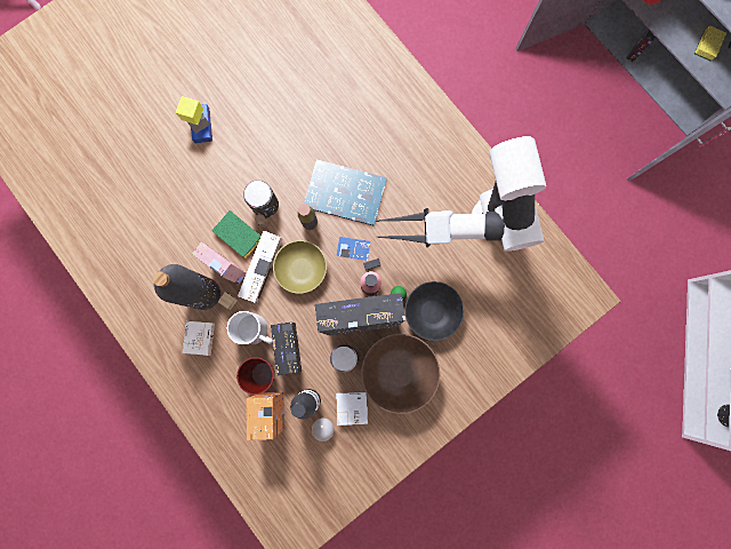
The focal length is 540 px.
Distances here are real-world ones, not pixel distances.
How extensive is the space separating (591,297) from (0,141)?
168.0cm

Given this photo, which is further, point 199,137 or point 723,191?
point 723,191

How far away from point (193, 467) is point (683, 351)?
197.4cm

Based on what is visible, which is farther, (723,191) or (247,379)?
(723,191)

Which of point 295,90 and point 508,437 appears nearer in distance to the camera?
point 295,90

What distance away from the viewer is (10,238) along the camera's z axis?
2.22 m

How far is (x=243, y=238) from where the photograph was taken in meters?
1.44

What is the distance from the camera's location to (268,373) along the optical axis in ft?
4.65

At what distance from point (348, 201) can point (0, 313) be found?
1.63 metres

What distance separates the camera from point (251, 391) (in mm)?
1324

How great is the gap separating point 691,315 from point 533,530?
104.5 cm

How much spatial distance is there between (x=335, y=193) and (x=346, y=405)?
22.13 inches

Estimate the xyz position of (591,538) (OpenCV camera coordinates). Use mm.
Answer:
(854, 997, 2048)

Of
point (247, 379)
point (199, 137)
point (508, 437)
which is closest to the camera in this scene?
point (247, 379)

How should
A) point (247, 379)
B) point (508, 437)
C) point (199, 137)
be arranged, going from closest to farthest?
point (247, 379) < point (199, 137) < point (508, 437)

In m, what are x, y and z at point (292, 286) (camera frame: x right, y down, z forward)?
(-0.192, 0.032, 1.434)

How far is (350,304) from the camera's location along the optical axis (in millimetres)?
1121

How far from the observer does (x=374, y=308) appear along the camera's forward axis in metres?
1.12

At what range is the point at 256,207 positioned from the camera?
1371 millimetres

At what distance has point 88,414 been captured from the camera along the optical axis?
2.12 m

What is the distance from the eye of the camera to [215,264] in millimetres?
1285

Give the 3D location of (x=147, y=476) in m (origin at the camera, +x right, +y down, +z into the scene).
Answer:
(-0.840, 0.778, 2.086)

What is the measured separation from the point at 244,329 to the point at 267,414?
0.899 feet
